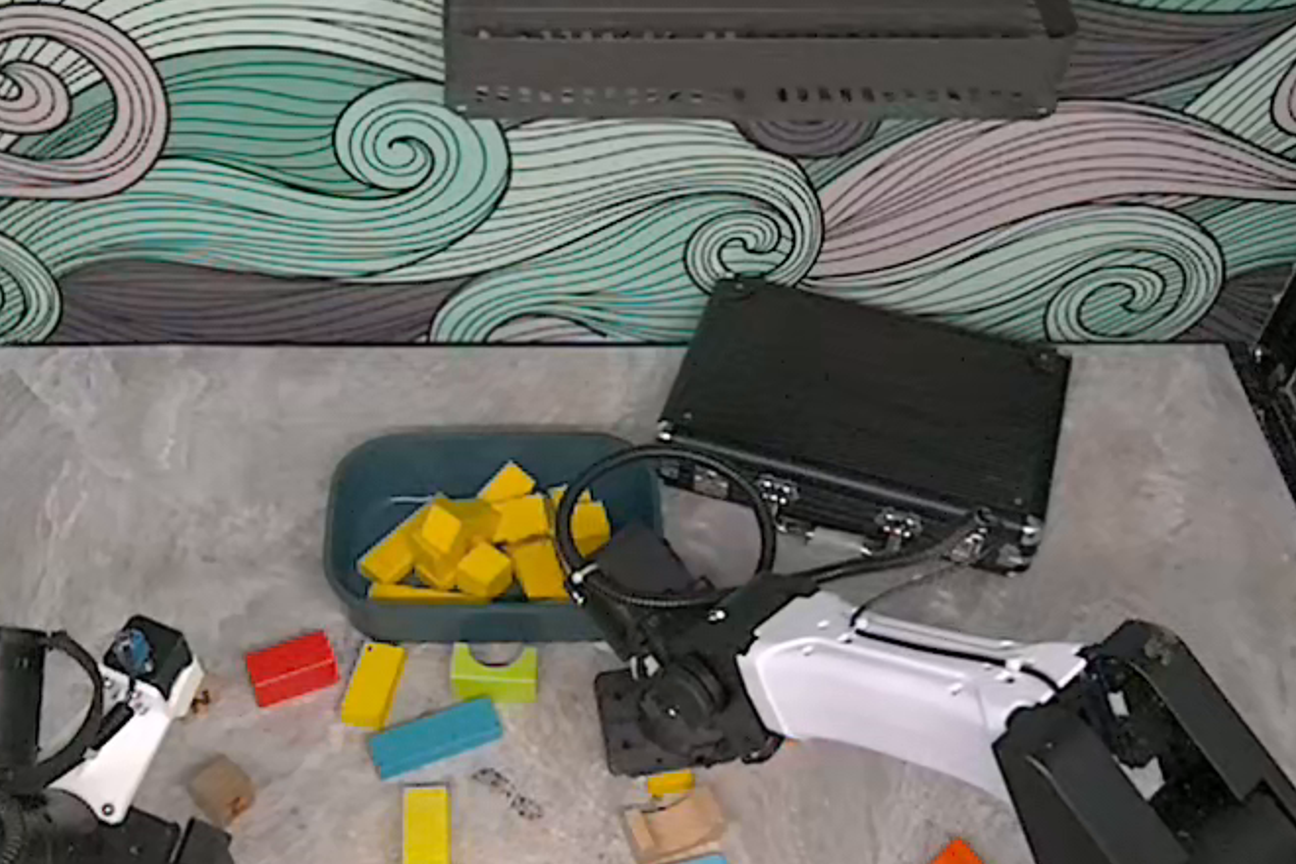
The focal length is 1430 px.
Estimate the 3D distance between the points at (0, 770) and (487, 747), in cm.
44.2
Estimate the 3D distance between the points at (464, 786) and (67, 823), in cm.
37.4
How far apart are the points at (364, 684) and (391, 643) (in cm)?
3.9
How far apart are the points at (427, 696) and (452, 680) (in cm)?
2.6
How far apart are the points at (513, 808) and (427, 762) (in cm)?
6.8
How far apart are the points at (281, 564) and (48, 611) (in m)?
0.175
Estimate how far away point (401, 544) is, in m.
1.084
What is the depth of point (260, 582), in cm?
108.6
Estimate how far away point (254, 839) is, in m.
0.950
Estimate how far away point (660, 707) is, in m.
0.814
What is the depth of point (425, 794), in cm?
94.3
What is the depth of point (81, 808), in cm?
66.3
